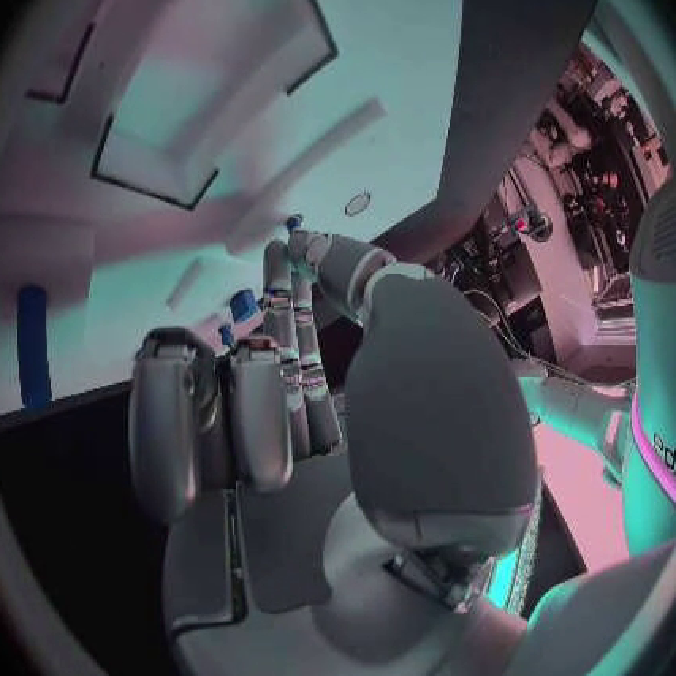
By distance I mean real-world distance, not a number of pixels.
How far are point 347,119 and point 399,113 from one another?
0.03 m

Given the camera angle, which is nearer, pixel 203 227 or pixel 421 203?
pixel 203 227

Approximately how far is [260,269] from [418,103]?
14.7 centimetres

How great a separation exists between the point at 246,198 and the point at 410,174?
0.427ft

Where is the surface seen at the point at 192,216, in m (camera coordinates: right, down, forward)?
(-0.073, -0.048, 0.085)

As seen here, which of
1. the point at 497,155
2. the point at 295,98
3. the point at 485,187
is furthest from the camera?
the point at 485,187

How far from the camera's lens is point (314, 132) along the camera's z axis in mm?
80

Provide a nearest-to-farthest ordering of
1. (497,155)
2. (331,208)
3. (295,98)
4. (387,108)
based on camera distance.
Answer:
(295,98)
(387,108)
(331,208)
(497,155)

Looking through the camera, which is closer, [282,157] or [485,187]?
[282,157]

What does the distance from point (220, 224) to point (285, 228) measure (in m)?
0.04

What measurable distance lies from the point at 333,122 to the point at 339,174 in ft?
0.10

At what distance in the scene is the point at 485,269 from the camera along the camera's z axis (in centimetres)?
54.5

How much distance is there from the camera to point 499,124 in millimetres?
121

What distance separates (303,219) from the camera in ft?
0.43

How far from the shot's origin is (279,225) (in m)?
0.13

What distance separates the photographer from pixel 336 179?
11.4 cm

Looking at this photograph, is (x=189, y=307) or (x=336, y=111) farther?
(x=189, y=307)

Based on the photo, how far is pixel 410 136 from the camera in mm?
109

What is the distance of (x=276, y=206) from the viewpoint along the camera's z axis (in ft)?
0.36

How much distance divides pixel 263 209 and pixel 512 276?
1606mm

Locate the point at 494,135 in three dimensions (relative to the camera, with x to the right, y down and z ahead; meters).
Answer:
(0.151, -0.156, 0.135)

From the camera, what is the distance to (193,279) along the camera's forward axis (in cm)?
12.5

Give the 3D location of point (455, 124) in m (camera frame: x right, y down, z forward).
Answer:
(0.084, -0.124, 0.110)
